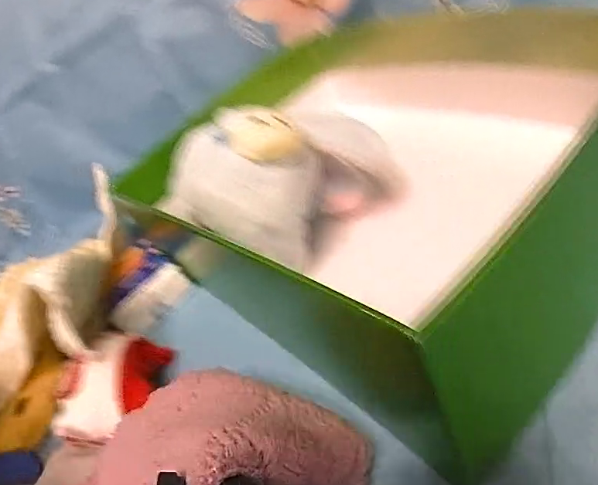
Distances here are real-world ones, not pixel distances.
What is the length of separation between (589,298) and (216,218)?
0.150 metres

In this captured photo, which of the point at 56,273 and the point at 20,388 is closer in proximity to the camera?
the point at 56,273

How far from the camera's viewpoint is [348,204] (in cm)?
25.8

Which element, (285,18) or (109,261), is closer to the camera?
(109,261)

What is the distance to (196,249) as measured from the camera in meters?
0.196

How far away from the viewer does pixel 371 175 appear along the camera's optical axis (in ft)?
0.801

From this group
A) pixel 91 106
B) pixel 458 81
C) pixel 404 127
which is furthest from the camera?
pixel 91 106

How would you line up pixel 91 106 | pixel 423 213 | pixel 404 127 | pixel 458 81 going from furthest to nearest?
pixel 91 106 → pixel 404 127 → pixel 458 81 → pixel 423 213

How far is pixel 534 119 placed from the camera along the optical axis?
0.249 metres

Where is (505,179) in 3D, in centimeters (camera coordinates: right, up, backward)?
(10.8, 3.8, -23.3)

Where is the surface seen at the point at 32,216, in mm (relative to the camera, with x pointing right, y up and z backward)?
(-348, 49, -567)

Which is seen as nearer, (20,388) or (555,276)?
(555,276)

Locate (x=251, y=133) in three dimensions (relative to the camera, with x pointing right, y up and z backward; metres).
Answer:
(-0.018, 0.046, -0.196)

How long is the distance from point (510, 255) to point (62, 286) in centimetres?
19.4

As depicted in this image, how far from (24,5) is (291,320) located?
19.79 inches

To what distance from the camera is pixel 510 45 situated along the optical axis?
8.94 inches

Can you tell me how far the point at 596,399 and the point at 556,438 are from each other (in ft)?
0.065

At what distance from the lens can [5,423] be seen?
235 mm

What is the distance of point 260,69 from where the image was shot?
345mm

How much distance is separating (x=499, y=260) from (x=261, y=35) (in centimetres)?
33.1

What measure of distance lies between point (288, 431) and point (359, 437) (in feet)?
0.094

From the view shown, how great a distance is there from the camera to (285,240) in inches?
8.45

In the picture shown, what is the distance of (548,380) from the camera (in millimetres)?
131
